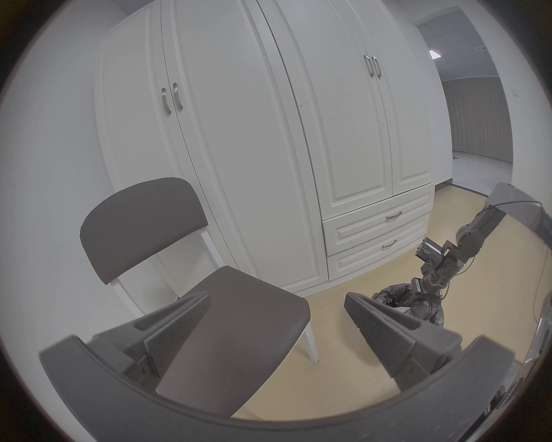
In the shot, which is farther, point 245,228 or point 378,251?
point 378,251

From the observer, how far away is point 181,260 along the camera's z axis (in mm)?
583

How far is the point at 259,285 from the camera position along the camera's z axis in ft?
1.285

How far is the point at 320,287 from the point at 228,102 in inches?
36.58

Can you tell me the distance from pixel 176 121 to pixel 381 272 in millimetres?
1223

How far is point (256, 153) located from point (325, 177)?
26.8cm

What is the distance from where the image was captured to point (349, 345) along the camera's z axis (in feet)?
1.552

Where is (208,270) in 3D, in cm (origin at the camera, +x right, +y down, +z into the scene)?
(-30.5, 22.4, 62.3)

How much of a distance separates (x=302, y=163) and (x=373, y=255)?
646mm

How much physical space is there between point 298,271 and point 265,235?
25.5 centimetres

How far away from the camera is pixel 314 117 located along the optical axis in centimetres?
44.7

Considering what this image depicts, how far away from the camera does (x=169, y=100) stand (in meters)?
0.352

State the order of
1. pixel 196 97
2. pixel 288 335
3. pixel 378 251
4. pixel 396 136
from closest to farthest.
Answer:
pixel 288 335 < pixel 196 97 < pixel 396 136 < pixel 378 251

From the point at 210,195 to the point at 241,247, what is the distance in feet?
0.792

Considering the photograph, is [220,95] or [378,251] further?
[378,251]

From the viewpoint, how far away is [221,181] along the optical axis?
492 millimetres

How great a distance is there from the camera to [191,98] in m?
0.367

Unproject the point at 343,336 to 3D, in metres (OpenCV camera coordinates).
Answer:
(0.304, 0.509, 0.521)

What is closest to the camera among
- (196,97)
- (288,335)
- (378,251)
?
(288,335)

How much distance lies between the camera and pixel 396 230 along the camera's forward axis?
2.257 feet

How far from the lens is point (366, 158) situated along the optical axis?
1.724 ft

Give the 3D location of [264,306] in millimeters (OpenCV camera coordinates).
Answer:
(-26, 201, 321)

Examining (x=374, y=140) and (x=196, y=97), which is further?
(x=374, y=140)
